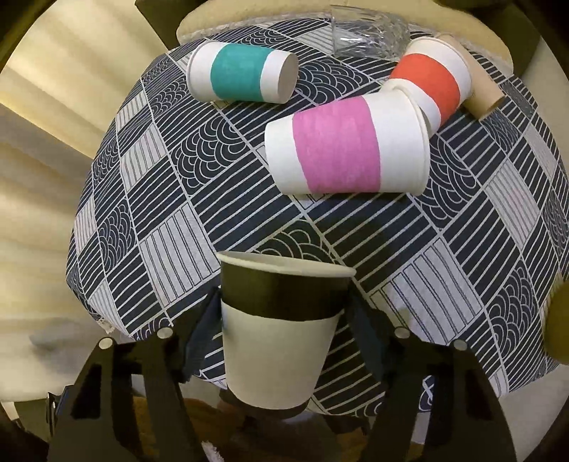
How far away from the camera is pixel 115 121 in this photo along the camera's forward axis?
27.2 centimetres

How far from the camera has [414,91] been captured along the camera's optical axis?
106 millimetres

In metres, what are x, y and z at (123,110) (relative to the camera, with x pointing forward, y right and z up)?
(0.273, -0.293, 0.231)

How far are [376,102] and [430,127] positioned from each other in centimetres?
6.1

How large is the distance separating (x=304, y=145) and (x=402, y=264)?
10.5 cm

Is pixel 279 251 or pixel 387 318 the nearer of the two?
pixel 387 318

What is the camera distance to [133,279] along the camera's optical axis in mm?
185

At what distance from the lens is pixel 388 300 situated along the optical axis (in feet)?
0.443

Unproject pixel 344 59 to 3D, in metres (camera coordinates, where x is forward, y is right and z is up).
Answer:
(0.187, 0.074, 0.208)

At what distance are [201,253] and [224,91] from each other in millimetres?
150

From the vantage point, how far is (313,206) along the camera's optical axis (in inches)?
6.34

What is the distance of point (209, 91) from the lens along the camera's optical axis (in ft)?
0.550

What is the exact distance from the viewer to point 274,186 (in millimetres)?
171

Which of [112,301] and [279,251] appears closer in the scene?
[279,251]

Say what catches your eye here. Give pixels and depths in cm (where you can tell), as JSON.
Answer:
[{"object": "cardboard tube", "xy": [479, 89]}, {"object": "clear plastic cup", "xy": [366, 32]}, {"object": "patterned tablecloth", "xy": [462, 248], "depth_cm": 12.7}]

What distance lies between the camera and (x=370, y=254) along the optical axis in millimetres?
145

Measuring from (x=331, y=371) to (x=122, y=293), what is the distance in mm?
220

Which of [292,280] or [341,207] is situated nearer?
[292,280]
